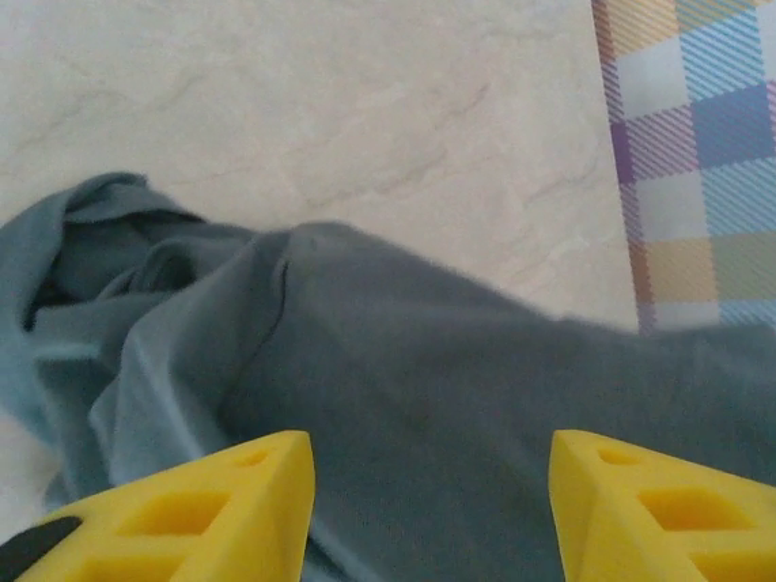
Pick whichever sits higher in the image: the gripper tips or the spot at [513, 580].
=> the gripper tips
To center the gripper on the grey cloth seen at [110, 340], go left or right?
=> left
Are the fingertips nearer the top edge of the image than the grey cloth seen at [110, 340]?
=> no
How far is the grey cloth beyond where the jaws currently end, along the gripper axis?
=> 122 millimeters
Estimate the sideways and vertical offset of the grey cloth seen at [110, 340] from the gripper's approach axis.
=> left 137 millimeters; down 60 millimeters
